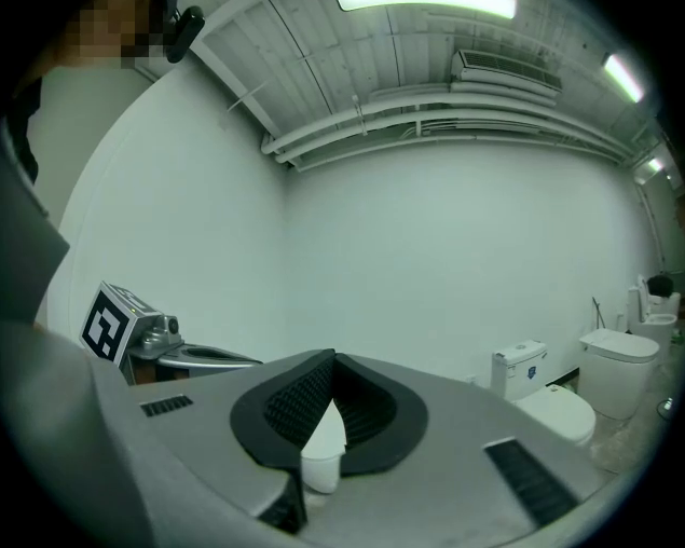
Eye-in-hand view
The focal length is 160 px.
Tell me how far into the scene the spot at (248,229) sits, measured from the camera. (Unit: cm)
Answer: 108.5 centimetres
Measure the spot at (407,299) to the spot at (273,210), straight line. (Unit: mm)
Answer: 1353 millimetres
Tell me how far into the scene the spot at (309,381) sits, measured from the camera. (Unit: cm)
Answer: 7.9 centimetres
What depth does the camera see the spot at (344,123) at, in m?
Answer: 1.161 metres
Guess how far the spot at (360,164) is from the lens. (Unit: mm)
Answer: 1361 millimetres
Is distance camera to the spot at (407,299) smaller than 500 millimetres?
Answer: no
